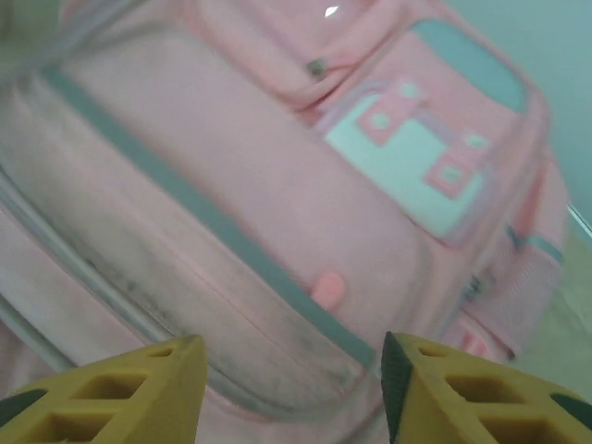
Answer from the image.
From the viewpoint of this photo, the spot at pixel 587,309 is 30.8 cm away.
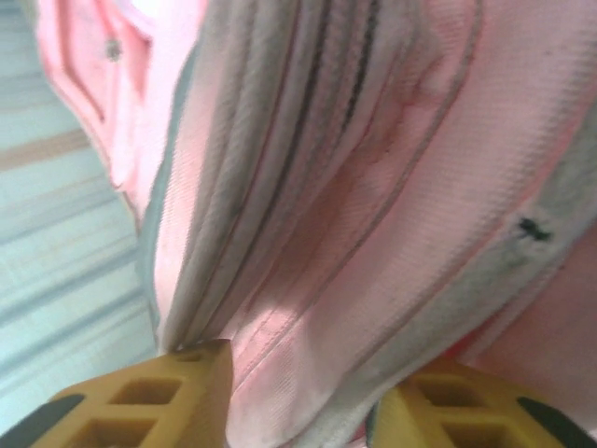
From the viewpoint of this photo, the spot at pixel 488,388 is 6.6 cm away.
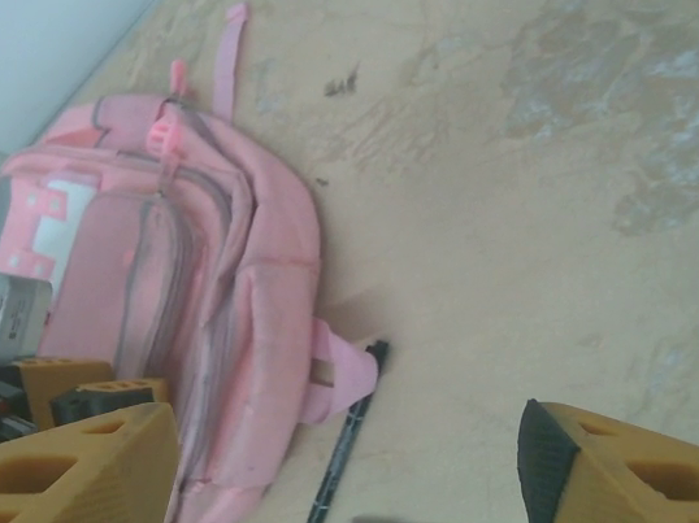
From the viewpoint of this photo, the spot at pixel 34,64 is 65.8 cm away.
